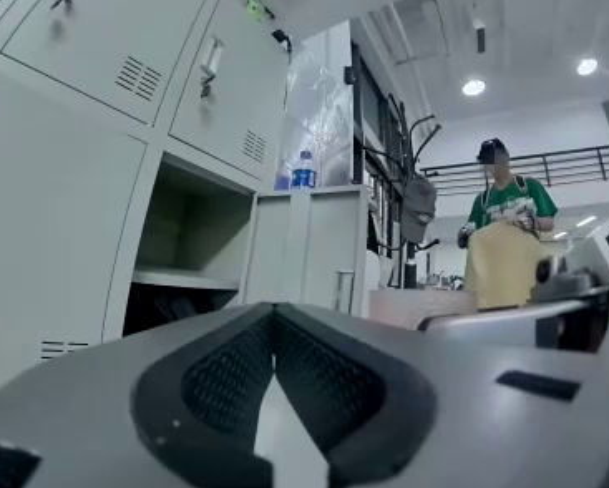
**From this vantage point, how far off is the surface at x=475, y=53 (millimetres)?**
3553 millimetres

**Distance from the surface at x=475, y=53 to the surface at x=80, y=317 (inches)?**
240.0 inches

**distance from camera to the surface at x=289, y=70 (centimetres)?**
66.8 centimetres

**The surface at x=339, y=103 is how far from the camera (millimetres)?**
924 millimetres

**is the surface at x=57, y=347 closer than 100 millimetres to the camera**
No

